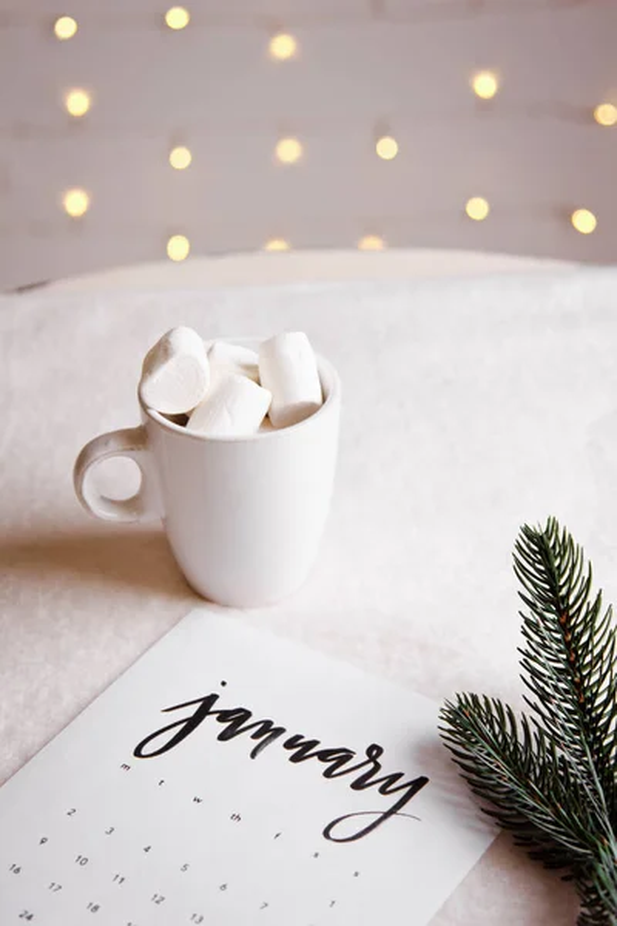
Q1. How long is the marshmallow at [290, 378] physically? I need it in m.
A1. roughly 0.039 m

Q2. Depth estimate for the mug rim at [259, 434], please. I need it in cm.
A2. roughly 71.9 cm

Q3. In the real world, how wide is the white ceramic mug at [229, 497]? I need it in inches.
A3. roughly 4.5 in

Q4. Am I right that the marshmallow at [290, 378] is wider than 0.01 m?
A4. yep

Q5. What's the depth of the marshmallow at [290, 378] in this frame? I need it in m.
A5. roughly 0.736 m

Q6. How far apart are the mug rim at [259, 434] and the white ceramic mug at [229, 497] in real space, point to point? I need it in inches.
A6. roughly 1.3 in

